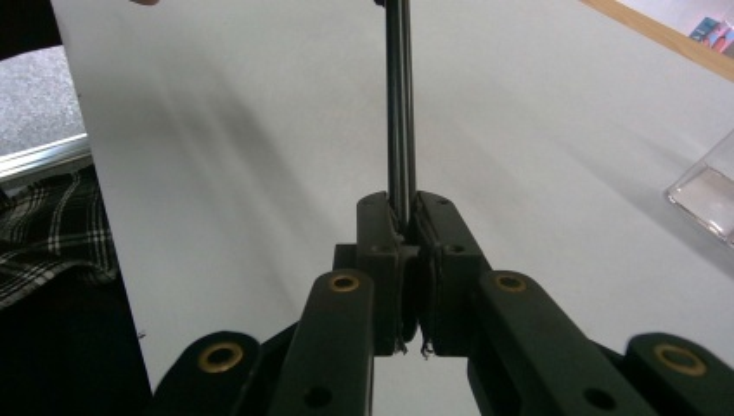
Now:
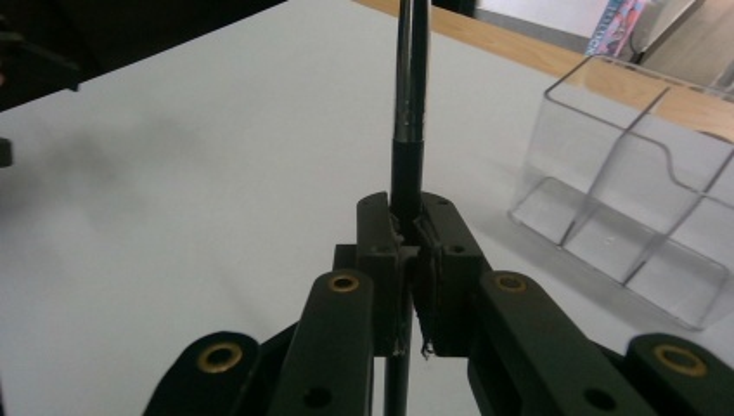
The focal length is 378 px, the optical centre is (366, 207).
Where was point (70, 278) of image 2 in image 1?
[185, 152]
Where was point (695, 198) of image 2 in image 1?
out of view
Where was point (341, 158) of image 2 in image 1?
[478, 99]
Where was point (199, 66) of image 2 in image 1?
out of view
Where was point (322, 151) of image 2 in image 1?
[457, 87]
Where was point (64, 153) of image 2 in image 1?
[173, 26]
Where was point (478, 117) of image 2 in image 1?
[625, 91]
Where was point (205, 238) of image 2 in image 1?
[332, 145]
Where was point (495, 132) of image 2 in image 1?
[645, 111]
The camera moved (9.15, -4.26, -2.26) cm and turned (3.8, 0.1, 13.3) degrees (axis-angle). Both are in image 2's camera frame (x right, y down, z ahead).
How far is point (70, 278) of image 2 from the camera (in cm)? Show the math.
Same point in image 1: (185, 152)
Lens distortion: small
With the camera's turn undone = (185, 152) rotated by (-3.8, -0.1, -13.3) degrees = (180, 220)
Disparity in x = 180 − 70 = 110 px
Pixels from centre = 180 − 366 = -186 px
Depth = (focal length × move right − pixels from centre × move ahead) / disparity = (378 × 9.15 − (-186) × (-2.26)) / 110 = (3458.7 − 420.36) / 110 = 3038.34 / 110 = 27.6 cm
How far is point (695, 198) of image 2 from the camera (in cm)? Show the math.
Same point in image 1: out of view, so can't triangulate
Depth by eye ≈ 16.9 cm
